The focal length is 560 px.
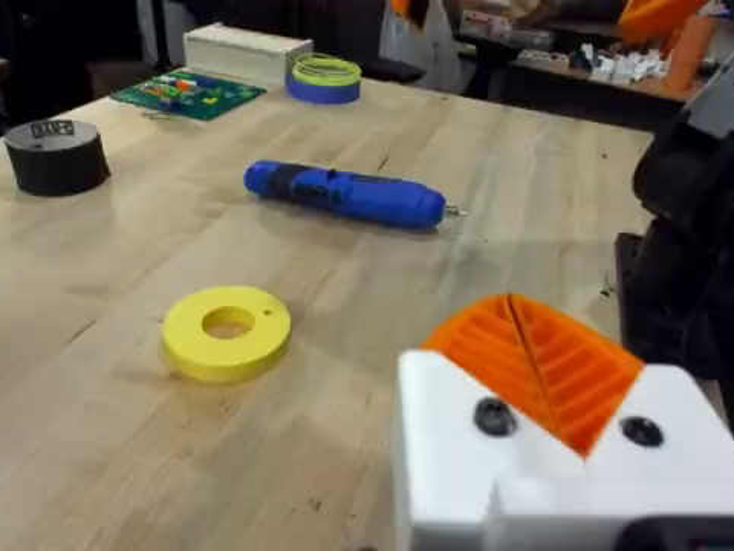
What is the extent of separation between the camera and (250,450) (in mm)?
333

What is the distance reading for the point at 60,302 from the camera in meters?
0.43

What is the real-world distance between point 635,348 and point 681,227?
0.314 feet

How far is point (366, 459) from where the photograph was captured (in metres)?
0.34

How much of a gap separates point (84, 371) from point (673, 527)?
37.7 cm

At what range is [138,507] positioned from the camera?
0.30 meters

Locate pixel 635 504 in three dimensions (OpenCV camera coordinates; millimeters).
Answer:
(39, 33, 79)

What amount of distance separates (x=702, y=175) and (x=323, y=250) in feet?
1.01

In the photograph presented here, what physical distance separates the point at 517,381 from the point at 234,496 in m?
0.24

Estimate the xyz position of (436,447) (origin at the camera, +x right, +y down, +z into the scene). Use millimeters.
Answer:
(13, 32, 103)

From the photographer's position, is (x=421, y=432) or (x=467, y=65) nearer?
(x=421, y=432)

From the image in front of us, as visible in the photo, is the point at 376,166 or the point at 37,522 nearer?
the point at 37,522

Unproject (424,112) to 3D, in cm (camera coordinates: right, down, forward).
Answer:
(9.0, -25.3, 86.8)

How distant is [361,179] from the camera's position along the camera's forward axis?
55.7 cm

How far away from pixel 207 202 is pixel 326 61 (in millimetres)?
467

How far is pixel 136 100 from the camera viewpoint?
0.80 m

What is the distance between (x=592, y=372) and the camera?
126 millimetres

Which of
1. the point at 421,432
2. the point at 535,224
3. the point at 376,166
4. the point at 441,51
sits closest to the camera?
the point at 421,432

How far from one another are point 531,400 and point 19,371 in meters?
0.37

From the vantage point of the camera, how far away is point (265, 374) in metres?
0.39

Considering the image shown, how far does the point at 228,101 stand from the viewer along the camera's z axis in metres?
0.82

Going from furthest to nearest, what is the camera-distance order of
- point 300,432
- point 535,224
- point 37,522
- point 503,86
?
point 503,86 → point 535,224 → point 300,432 → point 37,522

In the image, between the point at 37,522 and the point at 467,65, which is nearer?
the point at 37,522
